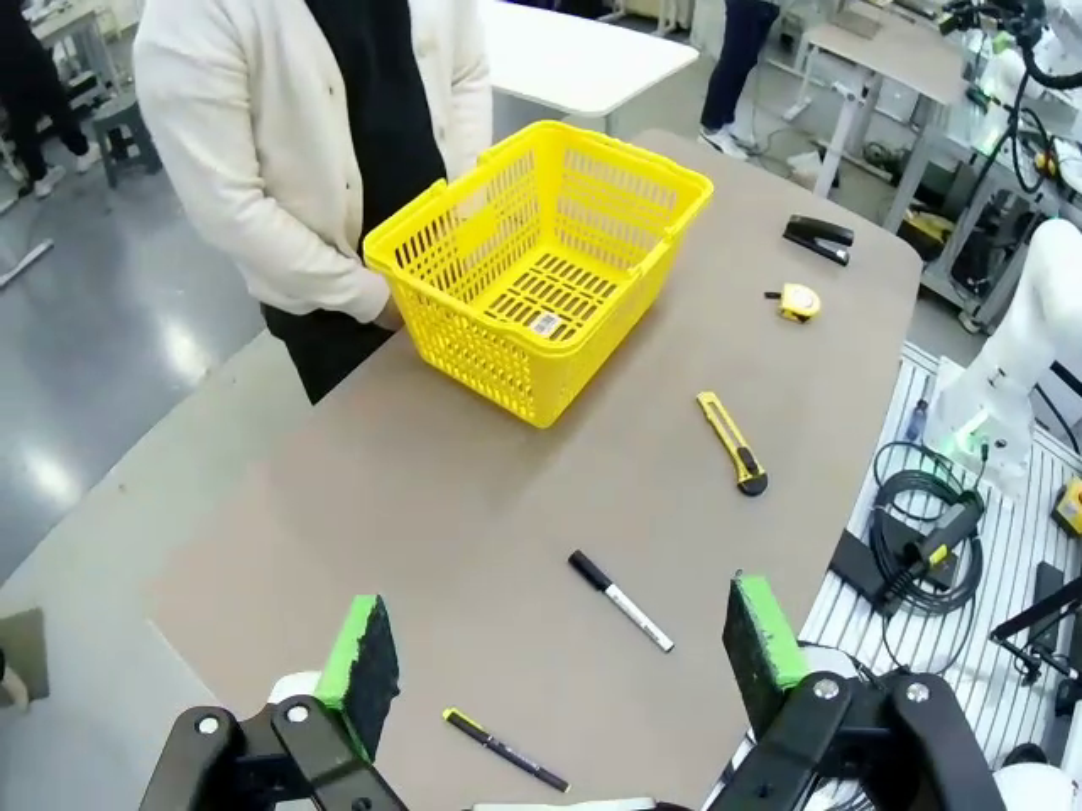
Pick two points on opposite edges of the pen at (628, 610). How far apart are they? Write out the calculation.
Actual span: about 13.5 cm
Opposite edges: (572, 554), (668, 650)
Apparent span = sqrt((668 - 572)^2 + (650 - 554)^2) = 136 px
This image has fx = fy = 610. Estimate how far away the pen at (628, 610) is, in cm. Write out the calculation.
Distance from the camera = focal length * actual span / apparent span = 610 * 13.5 / 136 = 60.6 cm
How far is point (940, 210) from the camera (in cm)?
220.4
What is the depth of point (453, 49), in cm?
72.8
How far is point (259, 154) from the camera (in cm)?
60.6
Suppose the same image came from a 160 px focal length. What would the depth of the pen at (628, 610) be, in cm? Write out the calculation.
Distance from the camera = focal length * actual span / apparent span = 160 * 13.5 / 136 = 15.9 cm
